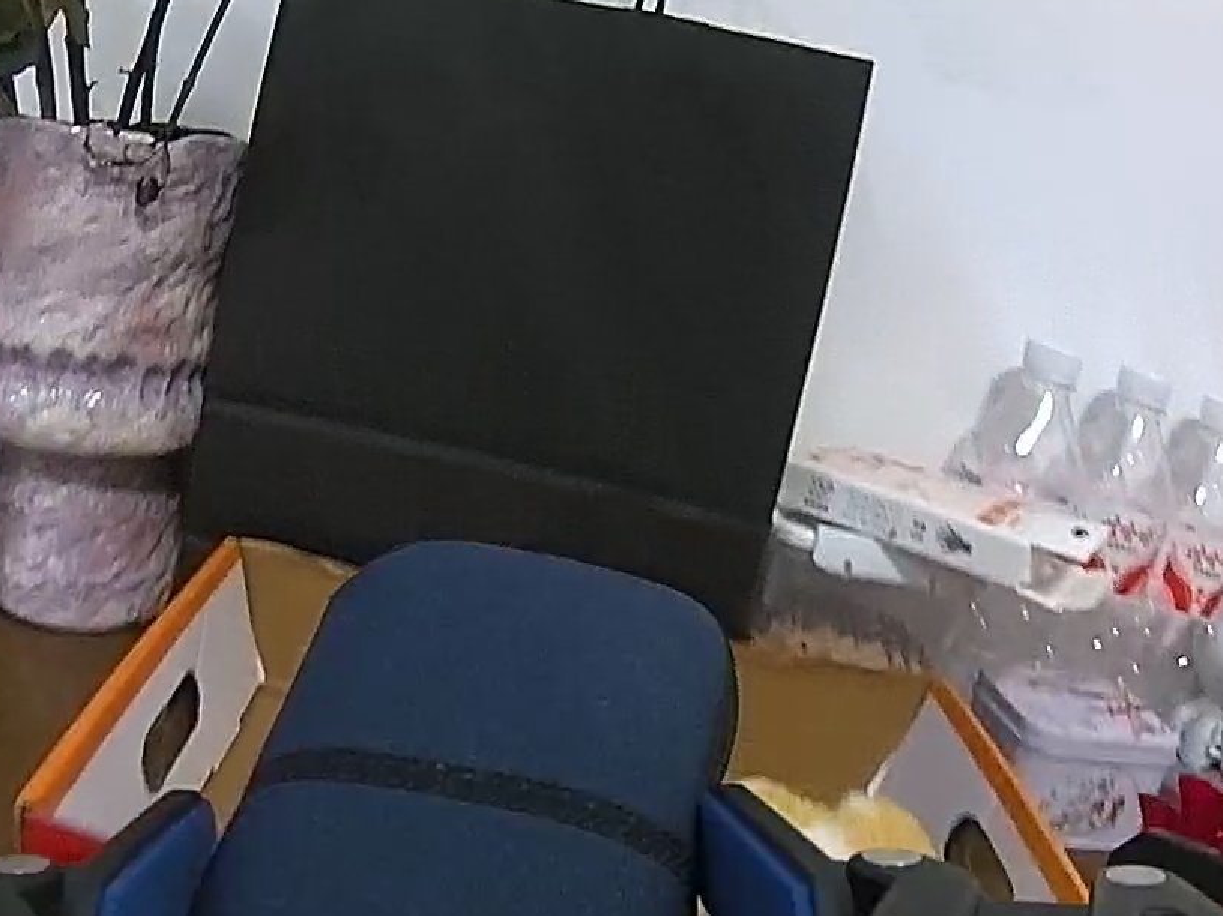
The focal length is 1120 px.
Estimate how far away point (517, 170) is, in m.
0.443
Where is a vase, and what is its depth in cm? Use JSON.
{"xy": [101, 225], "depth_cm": 44.4}
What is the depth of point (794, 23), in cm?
50.6
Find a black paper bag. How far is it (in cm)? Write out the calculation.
Position in the image: (526, 266)
Edge pixels: (231, 237), (812, 340)
Span in the image = √((812 - 231)² + (340 - 237)²) = 590 px
Real span ≈ 24.7 cm
Distance from the camera = focal length · real span / span in the image = 1120 · 24.7 / 590 = 46.9 cm
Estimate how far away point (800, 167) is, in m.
0.418
